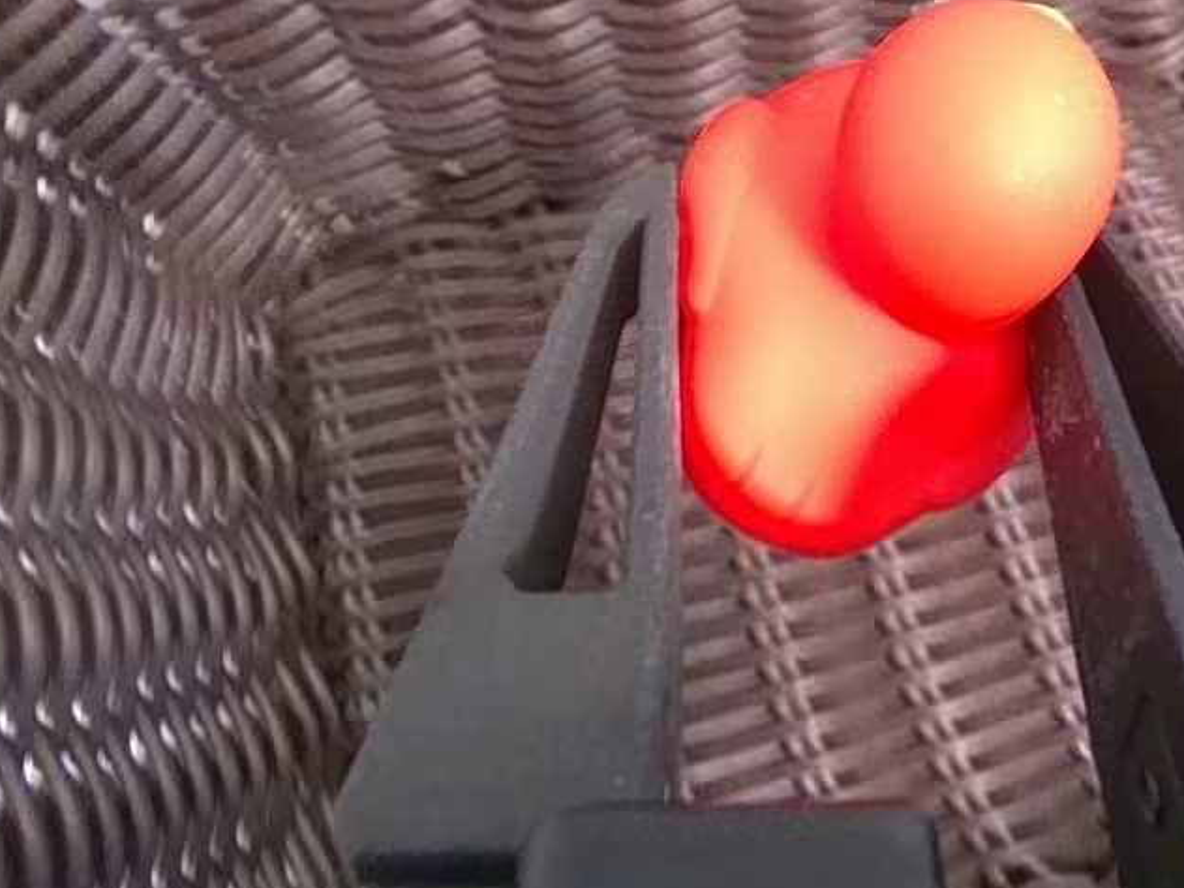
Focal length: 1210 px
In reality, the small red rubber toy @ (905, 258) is 0.03 m wide.
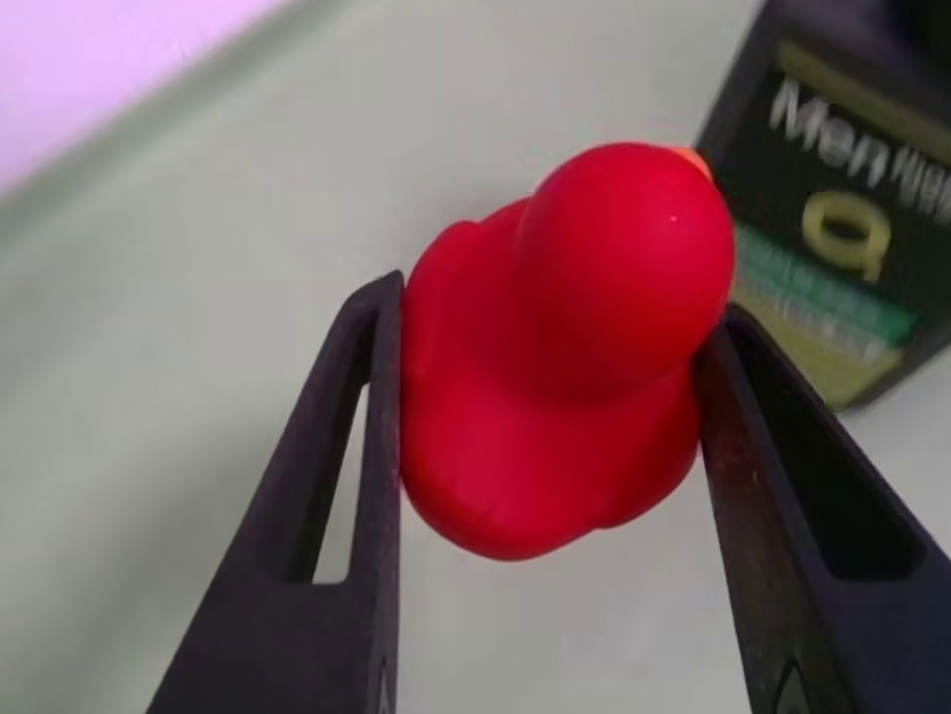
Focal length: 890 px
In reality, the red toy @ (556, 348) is 0.03 m wide.
